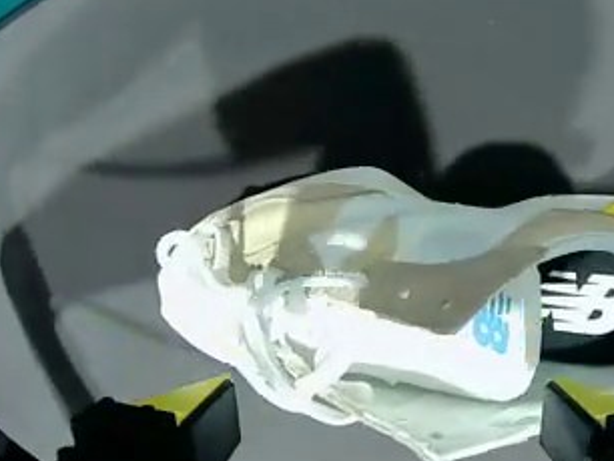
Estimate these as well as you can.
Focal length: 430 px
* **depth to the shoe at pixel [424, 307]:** 0.127 m
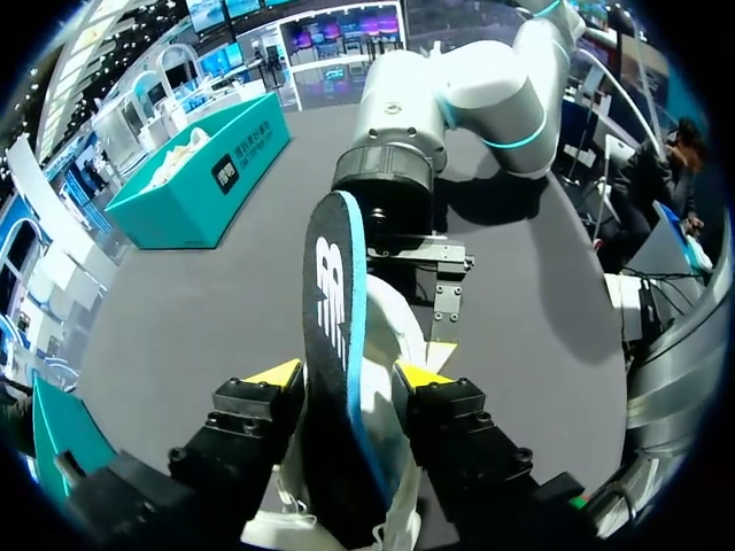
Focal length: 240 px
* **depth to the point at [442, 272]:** 0.170 m
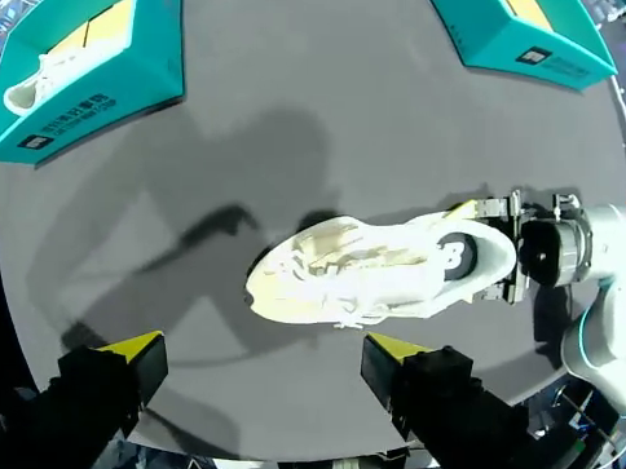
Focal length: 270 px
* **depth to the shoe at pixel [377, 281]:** 0.245 m
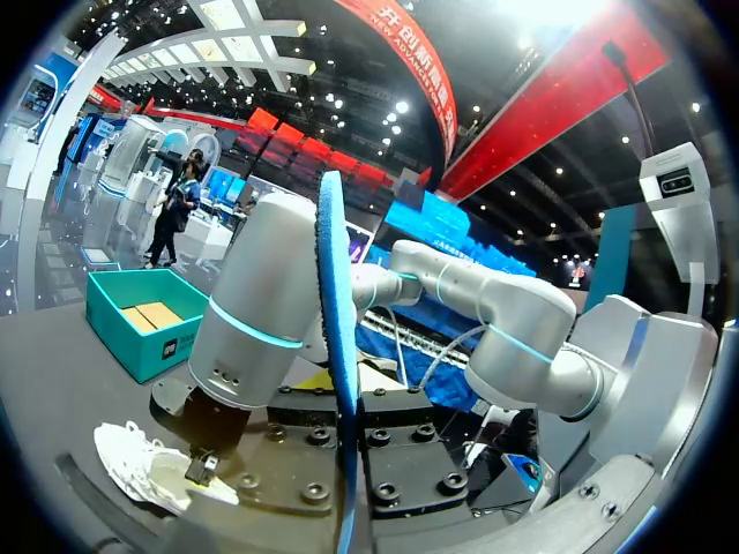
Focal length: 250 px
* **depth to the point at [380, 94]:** 4.097 m
